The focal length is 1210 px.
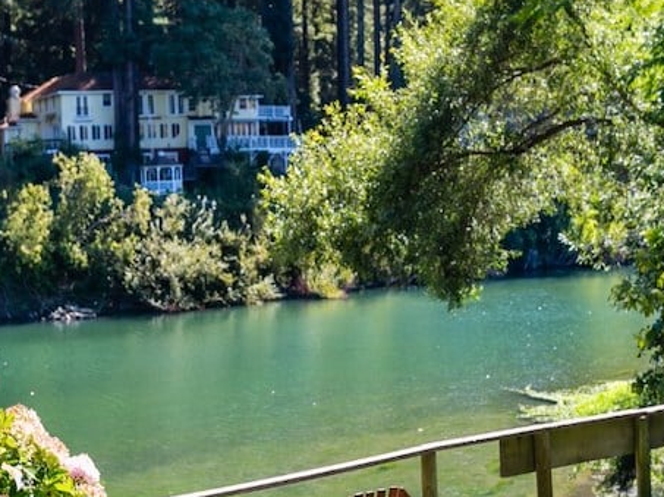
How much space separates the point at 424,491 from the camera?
32.9ft

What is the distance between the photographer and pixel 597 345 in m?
33.1

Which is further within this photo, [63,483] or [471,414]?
[471,414]

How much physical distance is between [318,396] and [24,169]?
2864cm

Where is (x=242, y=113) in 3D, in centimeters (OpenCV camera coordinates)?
(-439, -662, 5945)

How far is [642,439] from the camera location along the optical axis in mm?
10351

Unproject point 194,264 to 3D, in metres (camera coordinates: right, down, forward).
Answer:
(-5.64, 0.66, 49.60)

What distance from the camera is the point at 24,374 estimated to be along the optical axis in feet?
114

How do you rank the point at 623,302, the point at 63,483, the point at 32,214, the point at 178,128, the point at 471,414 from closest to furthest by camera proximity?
the point at 63,483
the point at 623,302
the point at 471,414
the point at 32,214
the point at 178,128

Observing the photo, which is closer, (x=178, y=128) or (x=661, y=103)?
(x=661, y=103)

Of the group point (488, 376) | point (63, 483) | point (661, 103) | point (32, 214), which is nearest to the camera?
point (63, 483)

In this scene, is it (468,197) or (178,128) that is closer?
(468,197)

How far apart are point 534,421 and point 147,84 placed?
4023 cm

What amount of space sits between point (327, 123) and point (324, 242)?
2.52m

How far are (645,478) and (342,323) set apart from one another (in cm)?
3209

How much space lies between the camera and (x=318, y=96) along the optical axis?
67.1 meters

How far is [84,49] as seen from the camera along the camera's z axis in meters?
61.9

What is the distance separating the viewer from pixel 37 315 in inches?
1880

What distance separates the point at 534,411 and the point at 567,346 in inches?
383

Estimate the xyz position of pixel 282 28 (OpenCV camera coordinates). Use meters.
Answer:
(-2.60, -11.47, 63.12)

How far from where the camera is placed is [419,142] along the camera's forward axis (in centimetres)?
1683

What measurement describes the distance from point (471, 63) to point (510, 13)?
884 millimetres

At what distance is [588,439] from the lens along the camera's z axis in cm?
1019
